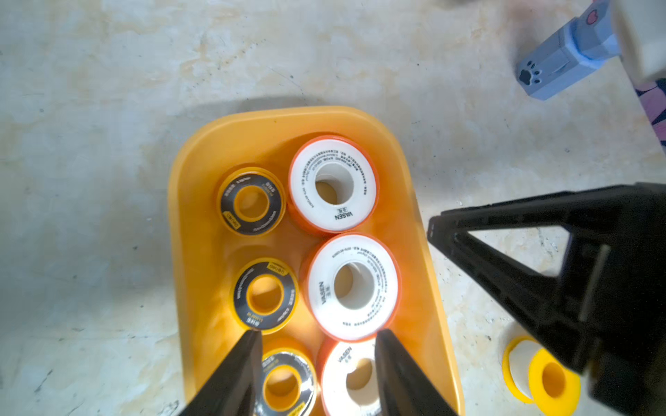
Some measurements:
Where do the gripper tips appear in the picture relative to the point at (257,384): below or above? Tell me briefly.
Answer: The gripper tips appear above the point at (257,384) in the picture.
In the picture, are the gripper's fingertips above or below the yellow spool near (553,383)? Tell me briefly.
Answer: The gripper's fingertips appear above the yellow spool near (553,383) in the picture.
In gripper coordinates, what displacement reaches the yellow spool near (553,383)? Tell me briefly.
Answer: Move 21.2 cm right, 14.2 cm down and 6.0 cm forward.
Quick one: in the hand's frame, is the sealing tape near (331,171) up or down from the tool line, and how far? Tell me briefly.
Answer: It's 2.9 cm up.
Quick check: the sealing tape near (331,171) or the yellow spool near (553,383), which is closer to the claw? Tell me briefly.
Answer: Pretty sure it's the sealing tape.
